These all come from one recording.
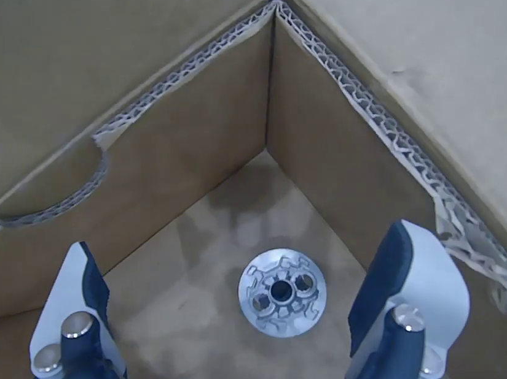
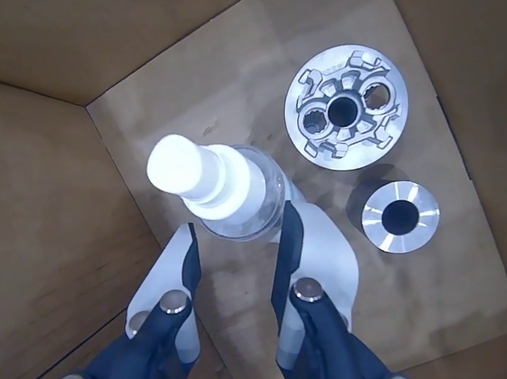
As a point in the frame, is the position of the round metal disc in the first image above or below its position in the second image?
below
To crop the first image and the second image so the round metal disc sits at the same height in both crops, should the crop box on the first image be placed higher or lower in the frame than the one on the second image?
lower
